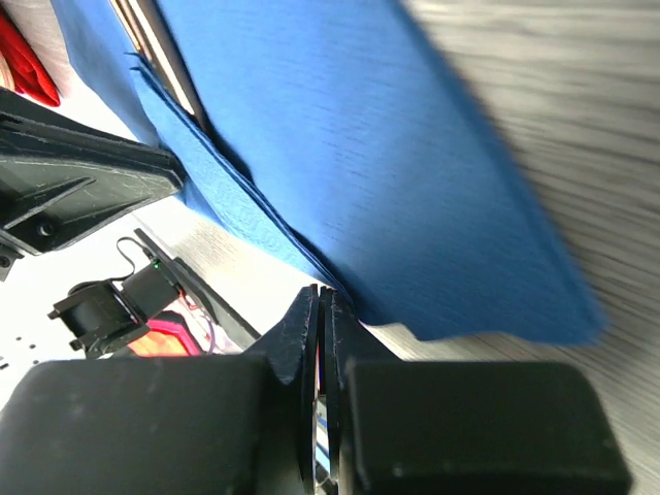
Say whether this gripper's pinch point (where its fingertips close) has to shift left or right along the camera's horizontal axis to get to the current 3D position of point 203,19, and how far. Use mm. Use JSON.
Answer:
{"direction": "left", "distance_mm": 29}

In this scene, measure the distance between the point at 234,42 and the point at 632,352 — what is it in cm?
10.2

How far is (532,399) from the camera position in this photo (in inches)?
1.27

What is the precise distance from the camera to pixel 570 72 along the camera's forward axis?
4.8 centimetres

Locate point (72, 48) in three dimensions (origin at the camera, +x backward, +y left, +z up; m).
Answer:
(-0.200, 0.130, 0.099)

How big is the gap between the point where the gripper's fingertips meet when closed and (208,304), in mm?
380

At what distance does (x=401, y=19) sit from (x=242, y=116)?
0.063 meters

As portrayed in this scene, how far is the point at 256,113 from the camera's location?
106 mm

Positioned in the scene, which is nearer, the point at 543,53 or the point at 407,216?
the point at 543,53

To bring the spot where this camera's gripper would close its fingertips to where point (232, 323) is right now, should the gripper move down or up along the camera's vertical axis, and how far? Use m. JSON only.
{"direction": "down", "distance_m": 0.065}

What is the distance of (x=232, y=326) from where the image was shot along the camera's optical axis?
1.477 feet

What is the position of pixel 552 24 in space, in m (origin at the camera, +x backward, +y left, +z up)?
(-0.047, -0.026, 0.026)

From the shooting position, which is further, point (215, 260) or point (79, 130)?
point (215, 260)

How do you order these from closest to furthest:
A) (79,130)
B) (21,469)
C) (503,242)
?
(21,469) → (503,242) → (79,130)

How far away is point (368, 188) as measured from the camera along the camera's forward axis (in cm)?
8.6

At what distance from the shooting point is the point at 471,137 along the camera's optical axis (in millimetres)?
61

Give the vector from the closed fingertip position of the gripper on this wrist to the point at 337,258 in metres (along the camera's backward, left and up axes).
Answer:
(0.031, -0.005, 0.015)

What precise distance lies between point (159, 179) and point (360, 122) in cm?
14.0

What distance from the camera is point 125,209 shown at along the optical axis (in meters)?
0.198

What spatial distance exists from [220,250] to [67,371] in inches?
9.30

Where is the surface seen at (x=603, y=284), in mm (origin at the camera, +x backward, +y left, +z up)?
(-63, -43, -6)

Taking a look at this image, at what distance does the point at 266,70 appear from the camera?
0.298 ft

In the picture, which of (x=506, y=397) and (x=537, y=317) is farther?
(x=537, y=317)

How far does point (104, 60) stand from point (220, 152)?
0.084m

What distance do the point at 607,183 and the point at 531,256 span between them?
16 millimetres

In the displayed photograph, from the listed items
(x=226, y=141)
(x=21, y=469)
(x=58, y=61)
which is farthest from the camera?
(x=58, y=61)

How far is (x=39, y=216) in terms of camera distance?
0.647 feet
